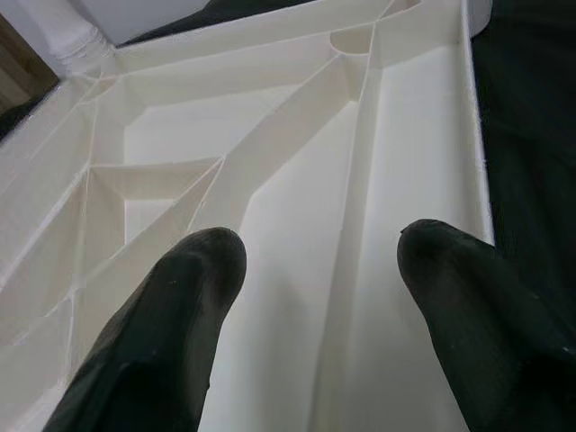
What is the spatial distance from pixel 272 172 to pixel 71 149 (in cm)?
14.3

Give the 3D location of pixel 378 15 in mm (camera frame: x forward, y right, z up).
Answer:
(207, 50, 113)

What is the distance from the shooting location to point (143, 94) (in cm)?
27.7

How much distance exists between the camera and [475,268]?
7.1 cm

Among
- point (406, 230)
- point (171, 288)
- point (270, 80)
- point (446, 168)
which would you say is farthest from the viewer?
point (270, 80)

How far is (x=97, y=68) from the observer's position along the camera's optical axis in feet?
1.027

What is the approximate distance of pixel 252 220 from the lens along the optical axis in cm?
17.7

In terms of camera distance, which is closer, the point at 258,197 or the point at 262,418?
the point at 262,418

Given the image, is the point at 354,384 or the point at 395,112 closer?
the point at 354,384

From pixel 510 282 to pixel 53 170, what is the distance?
24.8 centimetres

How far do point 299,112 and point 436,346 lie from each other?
0.454 feet

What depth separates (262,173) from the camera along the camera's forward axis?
18.7 cm

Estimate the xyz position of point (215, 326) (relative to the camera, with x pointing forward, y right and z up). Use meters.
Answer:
(0.080, -0.016, -0.024)

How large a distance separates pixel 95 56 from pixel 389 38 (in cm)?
25.8

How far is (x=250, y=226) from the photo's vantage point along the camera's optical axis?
17.4cm

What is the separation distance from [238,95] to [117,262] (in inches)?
5.60

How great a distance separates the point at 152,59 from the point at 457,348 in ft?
0.908

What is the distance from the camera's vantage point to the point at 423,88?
0.188 metres

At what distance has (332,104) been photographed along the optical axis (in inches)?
7.92

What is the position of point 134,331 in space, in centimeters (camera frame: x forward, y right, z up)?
(5.8, -2.5, -1.8)

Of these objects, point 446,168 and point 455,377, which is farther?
point 446,168

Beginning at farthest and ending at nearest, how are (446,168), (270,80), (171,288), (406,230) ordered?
(270,80), (446,168), (406,230), (171,288)

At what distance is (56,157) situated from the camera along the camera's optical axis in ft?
0.765
